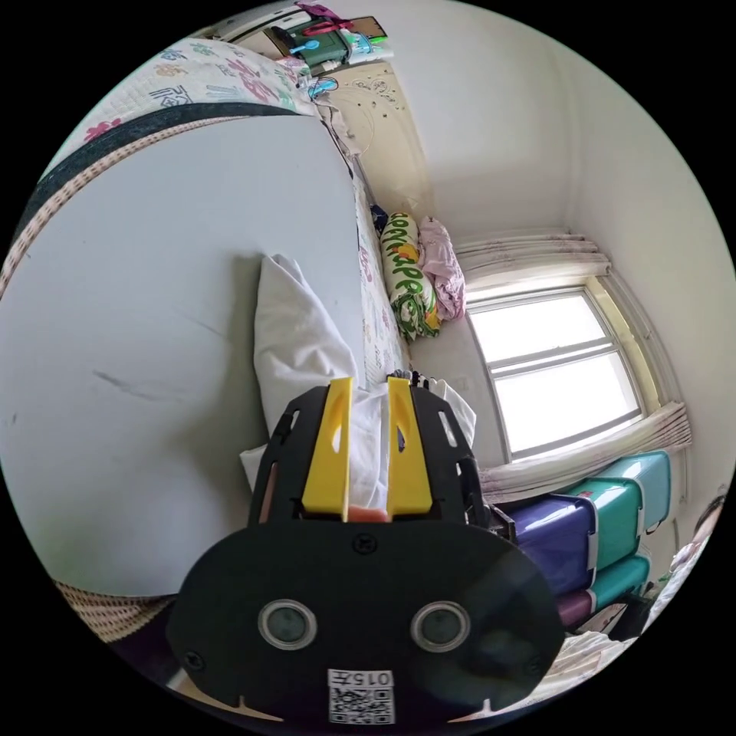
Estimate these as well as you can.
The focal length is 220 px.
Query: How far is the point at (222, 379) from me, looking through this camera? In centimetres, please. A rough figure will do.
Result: 17 cm.
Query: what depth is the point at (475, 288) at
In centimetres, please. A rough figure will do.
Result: 221 cm.
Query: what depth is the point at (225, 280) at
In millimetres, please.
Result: 181 mm.
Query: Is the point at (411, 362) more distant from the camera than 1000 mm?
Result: Yes.
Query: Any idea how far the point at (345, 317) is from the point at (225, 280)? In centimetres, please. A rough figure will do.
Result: 33 cm.
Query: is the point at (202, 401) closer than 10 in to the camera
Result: Yes.
